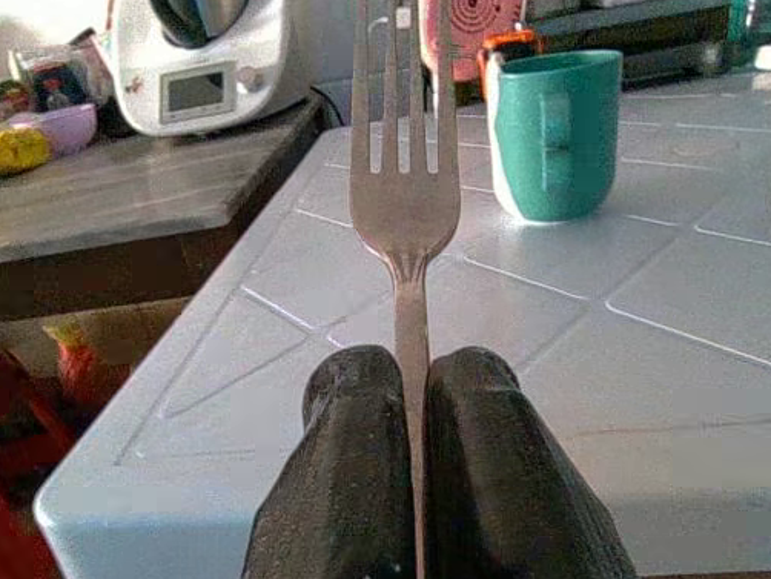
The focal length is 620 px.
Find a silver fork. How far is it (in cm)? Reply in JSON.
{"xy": [403, 211], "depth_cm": 13.1}
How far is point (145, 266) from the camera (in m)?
0.616
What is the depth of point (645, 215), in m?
0.371
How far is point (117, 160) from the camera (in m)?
0.882
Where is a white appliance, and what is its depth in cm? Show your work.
Location: (232, 79)
Edges: (109, 66), (303, 66)
Size in pixels = 303 − 109 = 194 px
True size ≈ 28.7 cm
Depth = focal length × true size / size in pixels = 620 × 28.7 / 194 = 91.7 cm
